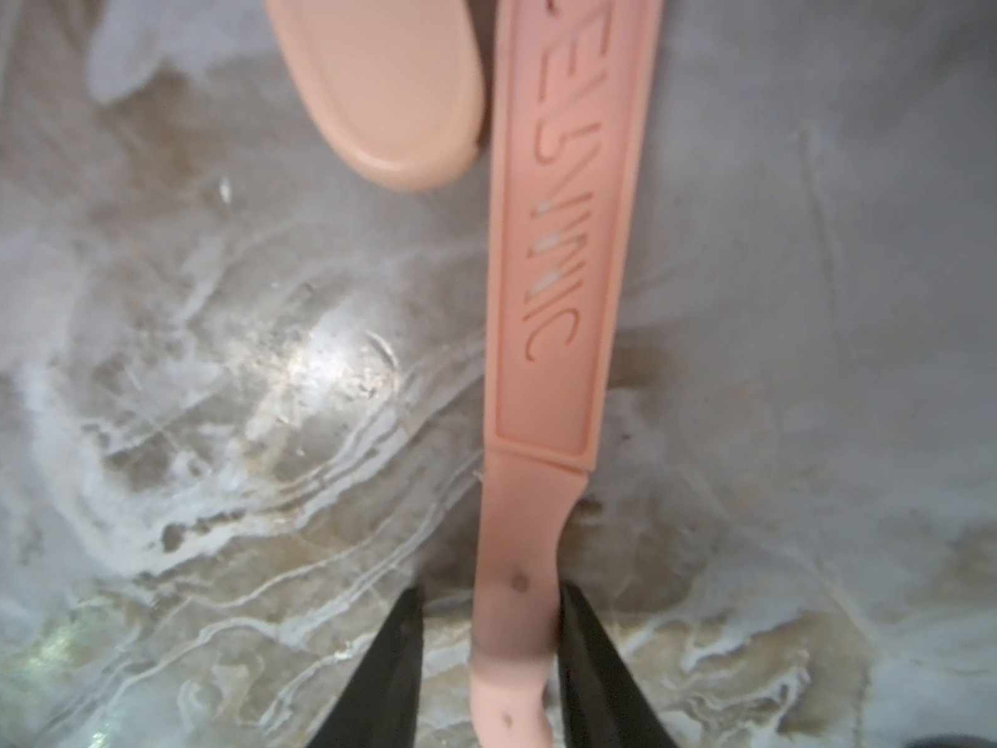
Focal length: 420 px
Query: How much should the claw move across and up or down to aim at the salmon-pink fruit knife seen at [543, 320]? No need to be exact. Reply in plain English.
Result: 1 centimetre to the right and 7 centimetres up in the end effector's frame.
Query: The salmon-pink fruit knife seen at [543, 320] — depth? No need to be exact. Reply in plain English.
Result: Around 6 centimetres.
